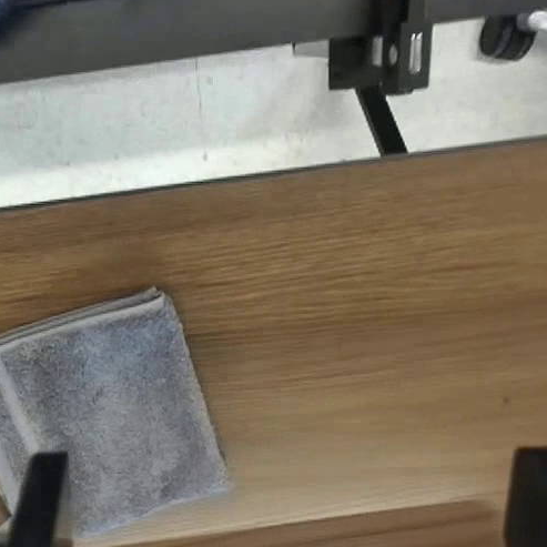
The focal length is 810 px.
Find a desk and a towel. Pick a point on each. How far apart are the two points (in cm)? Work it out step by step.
Desk: pixel (390, 311), depth ≈ 59.4 cm
Towel: pixel (112, 409), depth ≈ 58.5 cm
Offset in the image plane ≈ 21.4 cm
Depth offset = 59.4 − 58.5 = 0.9 cm
Distance = √(offset in the image plane² + depth offset²) = √(21.4² + 0.9²) = 21.4 cm
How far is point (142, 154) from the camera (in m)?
1.251
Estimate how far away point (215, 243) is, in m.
0.567
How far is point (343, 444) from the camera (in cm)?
64.0
